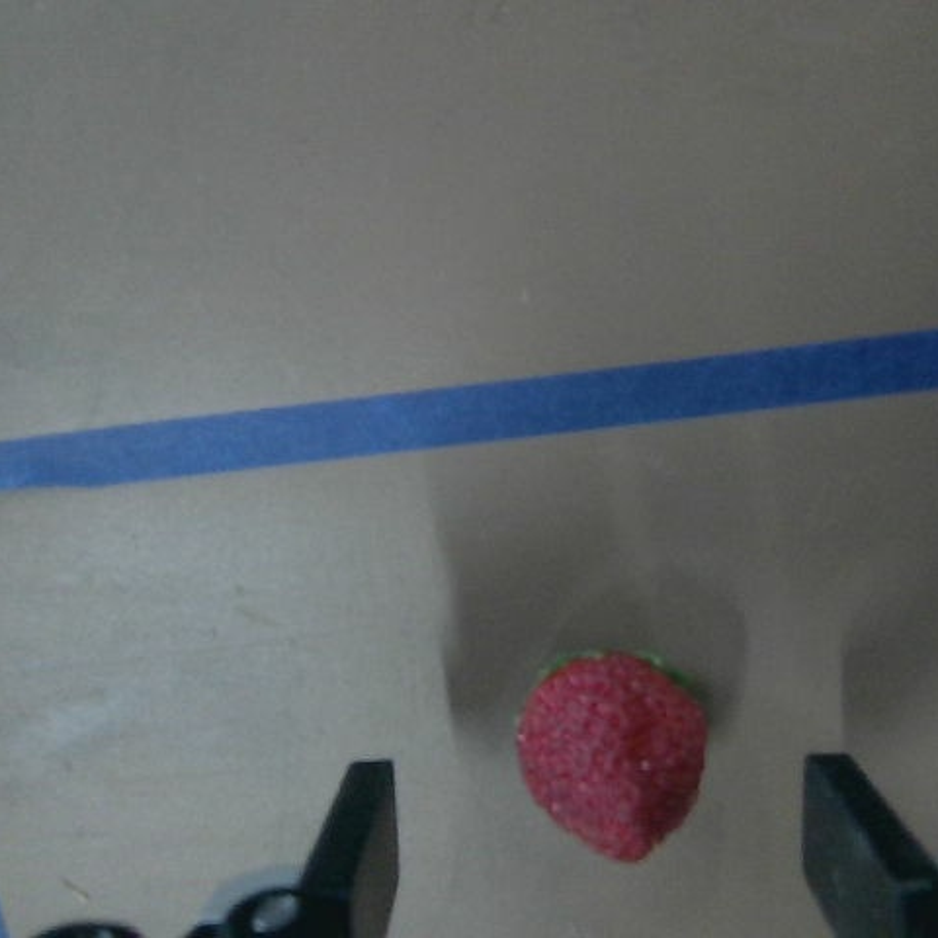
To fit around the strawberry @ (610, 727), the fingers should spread 3.1 centimeters.
